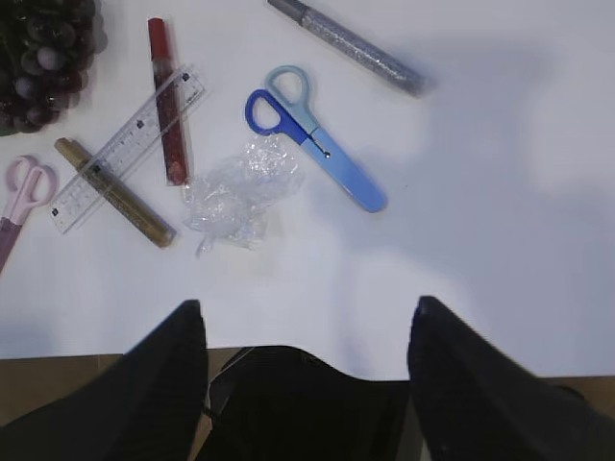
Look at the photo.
Compute the distance along the gripper's forward axis from the finger tips to the plastic sheet at (235, 197). around 7.9 inches
Is the plastic sheet at (235, 197) rightward of where the gripper currently is? no
